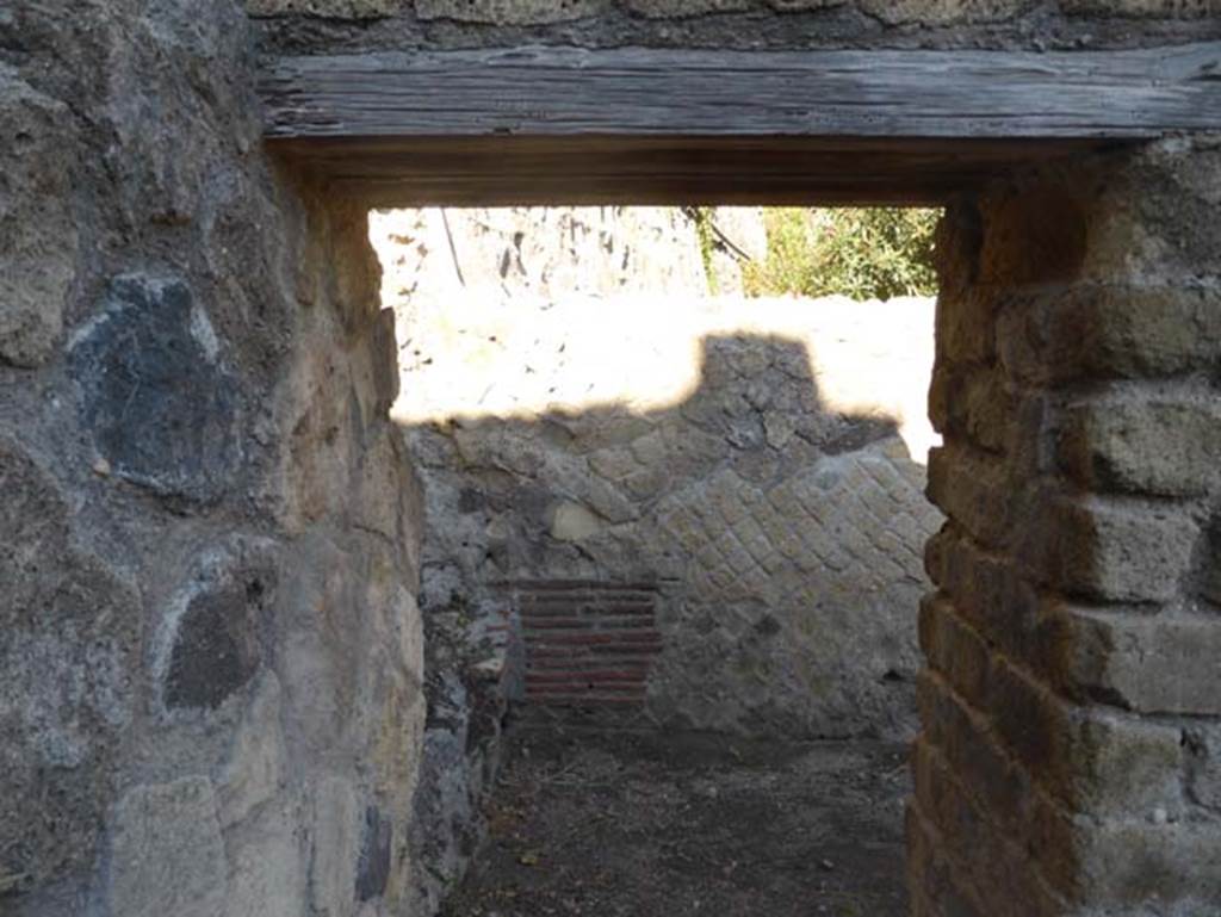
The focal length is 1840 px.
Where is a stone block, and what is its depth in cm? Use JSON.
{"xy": [160, 390], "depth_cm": 250.9}
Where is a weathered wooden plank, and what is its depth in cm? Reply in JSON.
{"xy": [661, 172], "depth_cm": 284.1}
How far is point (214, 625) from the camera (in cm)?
255.9
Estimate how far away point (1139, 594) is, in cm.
266.4
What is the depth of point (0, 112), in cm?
237.6
